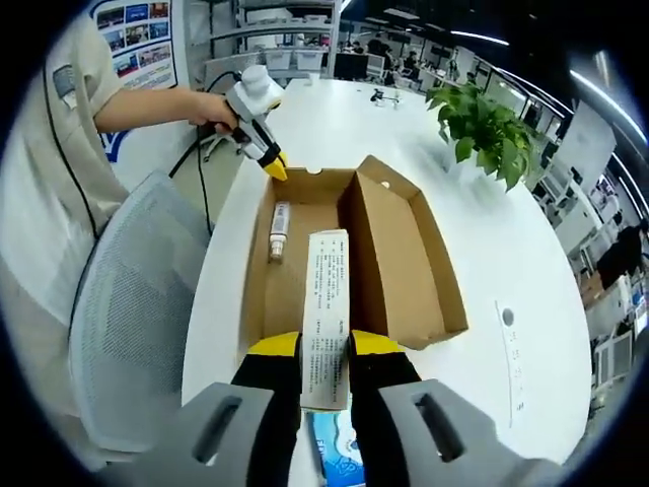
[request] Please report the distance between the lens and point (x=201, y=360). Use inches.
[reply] 9.4 in
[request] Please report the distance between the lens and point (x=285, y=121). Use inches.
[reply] 27.3 in
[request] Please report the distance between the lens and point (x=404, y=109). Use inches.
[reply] 37.3 in
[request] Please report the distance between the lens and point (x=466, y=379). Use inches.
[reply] 9.4 in
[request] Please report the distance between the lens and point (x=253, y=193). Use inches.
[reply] 17.6 in
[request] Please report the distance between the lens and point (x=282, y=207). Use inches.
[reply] 15.1 in
